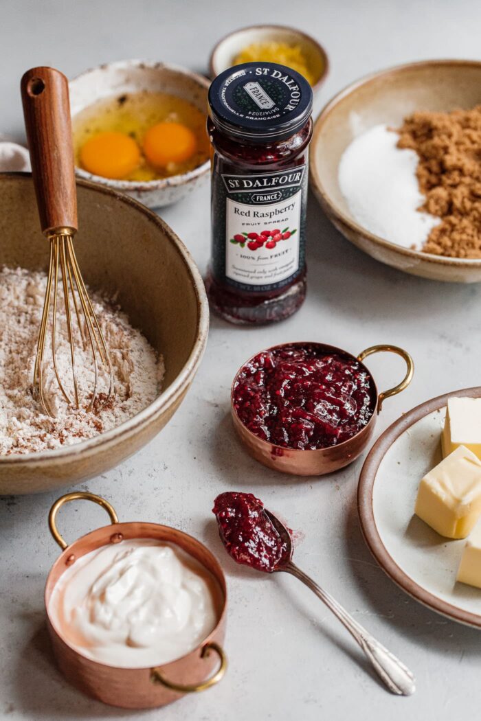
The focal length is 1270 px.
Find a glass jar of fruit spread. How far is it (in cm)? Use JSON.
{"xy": [258, 191], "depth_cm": 69.2}
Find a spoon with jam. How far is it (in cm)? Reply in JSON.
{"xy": [277, 555], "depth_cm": 63.8}
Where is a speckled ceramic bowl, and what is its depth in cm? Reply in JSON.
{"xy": [137, 83], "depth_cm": 87.9}
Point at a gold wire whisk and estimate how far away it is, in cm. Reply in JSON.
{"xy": [61, 237], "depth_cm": 67.1}
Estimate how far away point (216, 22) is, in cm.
100.9
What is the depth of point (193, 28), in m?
1.002
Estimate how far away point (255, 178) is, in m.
0.686
